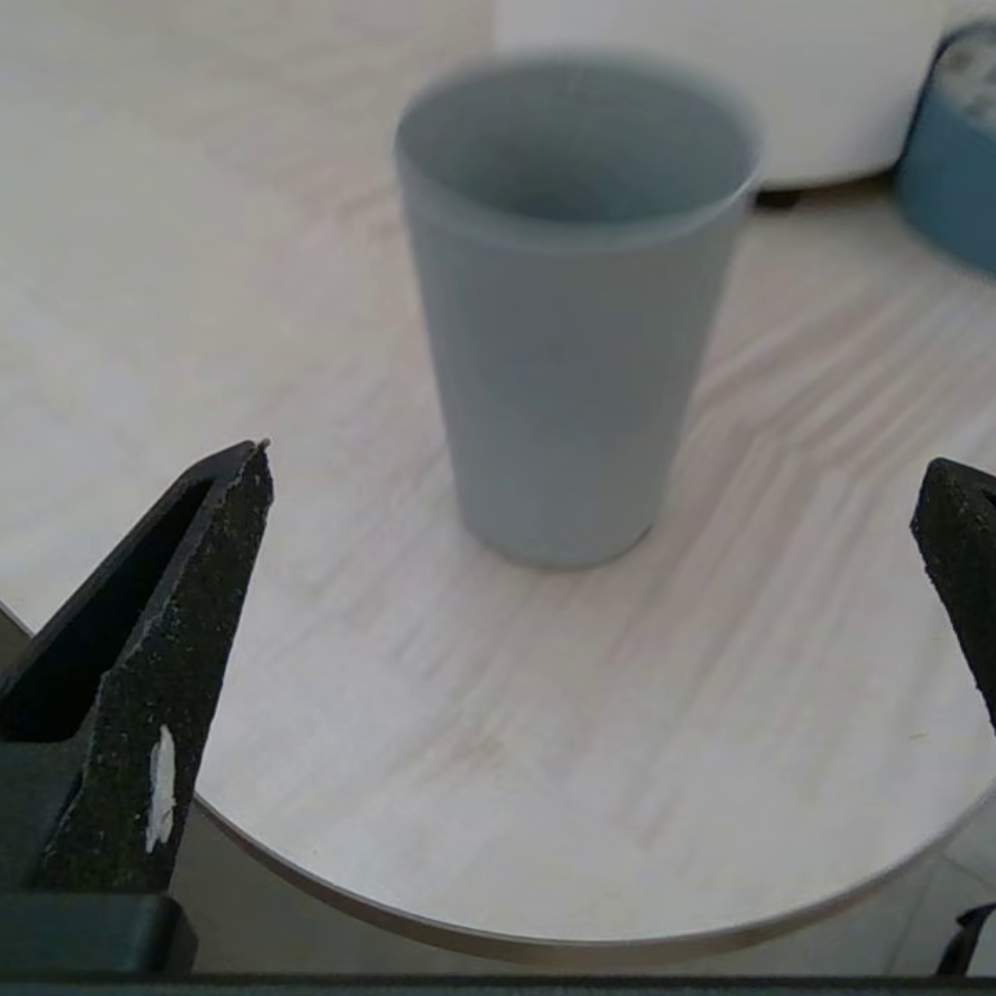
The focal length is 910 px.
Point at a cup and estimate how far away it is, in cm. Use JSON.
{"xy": [573, 296], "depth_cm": 19.3}
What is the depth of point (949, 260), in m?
0.365
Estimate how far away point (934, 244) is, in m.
0.368
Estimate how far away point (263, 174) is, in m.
0.432
